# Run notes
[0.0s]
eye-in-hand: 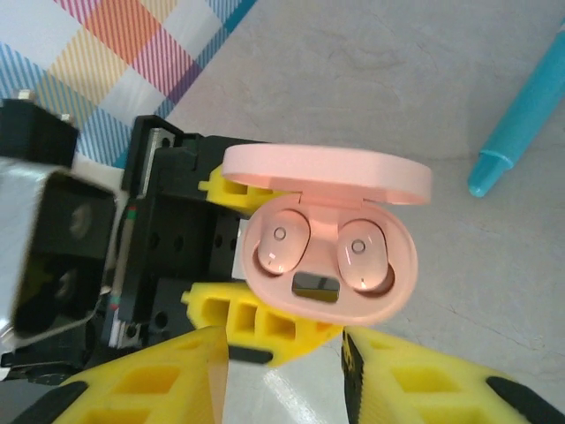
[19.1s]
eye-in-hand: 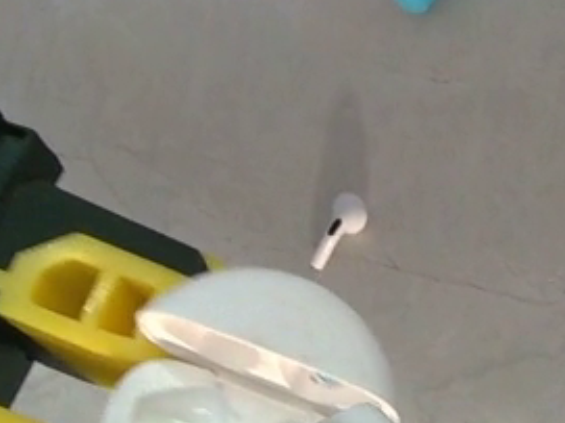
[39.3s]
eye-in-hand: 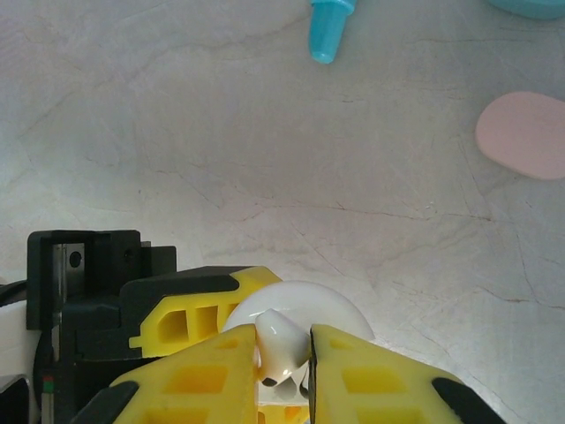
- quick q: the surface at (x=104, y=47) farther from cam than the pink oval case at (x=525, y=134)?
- yes
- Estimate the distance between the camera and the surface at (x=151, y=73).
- About 0.342 m from the camera.
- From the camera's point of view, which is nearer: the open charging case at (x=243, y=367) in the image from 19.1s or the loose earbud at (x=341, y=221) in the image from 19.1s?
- Pretty sure it's the open charging case.
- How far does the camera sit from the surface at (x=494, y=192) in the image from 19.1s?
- I'd say 0.308 m.
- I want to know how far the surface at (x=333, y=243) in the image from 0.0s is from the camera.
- Close to 0.112 m.
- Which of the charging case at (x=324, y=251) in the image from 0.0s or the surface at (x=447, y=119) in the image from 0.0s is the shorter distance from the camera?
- The charging case at (x=324, y=251) in the image from 0.0s is in front.
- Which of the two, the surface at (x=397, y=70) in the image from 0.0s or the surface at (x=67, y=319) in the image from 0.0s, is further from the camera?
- I'd go with the surface at (x=397, y=70) in the image from 0.0s.
